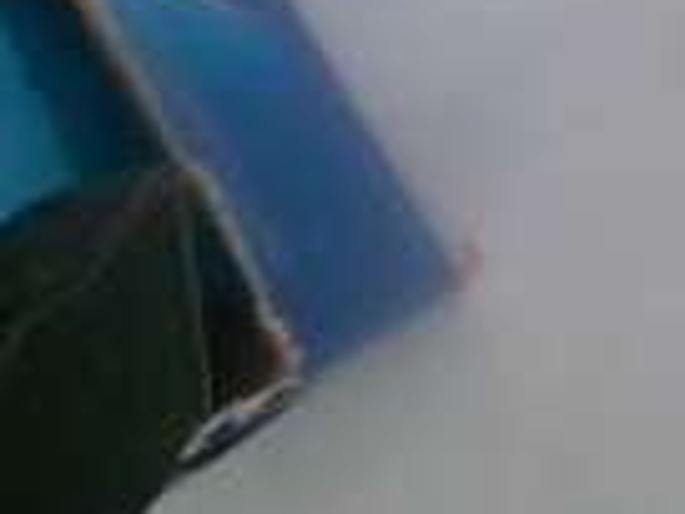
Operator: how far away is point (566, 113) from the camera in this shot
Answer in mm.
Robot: 365 mm, roughly.
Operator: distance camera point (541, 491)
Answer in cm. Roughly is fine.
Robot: I'd estimate 38 cm.
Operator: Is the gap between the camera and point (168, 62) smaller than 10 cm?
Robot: No.
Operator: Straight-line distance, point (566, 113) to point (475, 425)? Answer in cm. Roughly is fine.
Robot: Roughly 11 cm.
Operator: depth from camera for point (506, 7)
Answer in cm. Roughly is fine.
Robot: Looks like 37 cm.
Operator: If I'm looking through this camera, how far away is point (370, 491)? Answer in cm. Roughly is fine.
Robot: It's roughly 40 cm from the lens.
